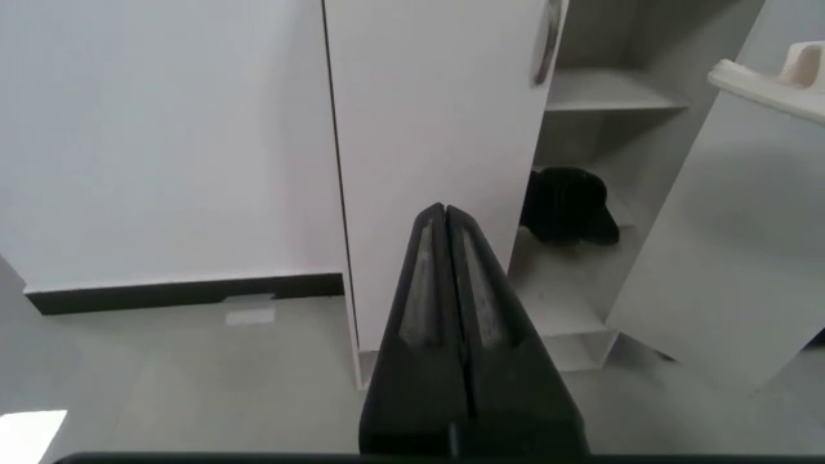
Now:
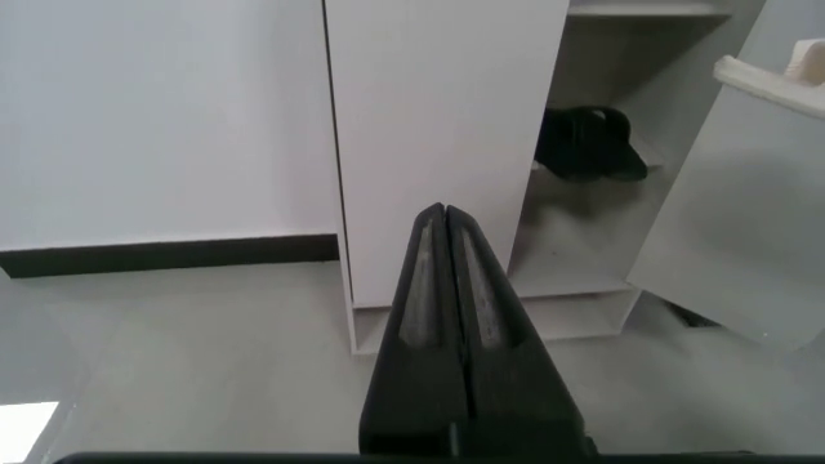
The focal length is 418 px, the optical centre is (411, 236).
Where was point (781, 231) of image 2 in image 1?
[735, 292]
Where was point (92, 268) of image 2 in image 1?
[116, 305]
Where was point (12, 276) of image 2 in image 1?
[43, 313]
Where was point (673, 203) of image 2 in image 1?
[644, 261]
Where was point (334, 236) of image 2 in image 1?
[339, 274]
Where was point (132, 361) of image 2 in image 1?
[157, 396]
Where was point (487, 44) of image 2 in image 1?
[476, 150]
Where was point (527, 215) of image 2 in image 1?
[519, 260]
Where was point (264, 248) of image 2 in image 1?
[275, 286]
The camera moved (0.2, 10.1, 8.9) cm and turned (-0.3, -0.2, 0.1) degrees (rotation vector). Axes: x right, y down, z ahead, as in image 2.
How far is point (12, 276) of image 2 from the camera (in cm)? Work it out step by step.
Same point in image 1: (43, 313)
Lens distortion: too large to triangulate
Depth: about 99.5 cm
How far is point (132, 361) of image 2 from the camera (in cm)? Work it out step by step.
Same point in image 1: (157, 396)
Lens distortion: small
Corrected for the turn = (157, 396) rotated by (0.3, 0.2, -0.1) degrees = (160, 394)
Parallax in y = 394 - 361 = 33 px
Pixels from centre = 394 - 236 = 158 px
Depth = (focal length * move down - pixels from centre * move ahead) / parallax = (418 * 10.1 - 158 * 8.9) / 33 = (4221.8 - 1406.2) / 33 = 2815.6 / 33 = 85.3 cm
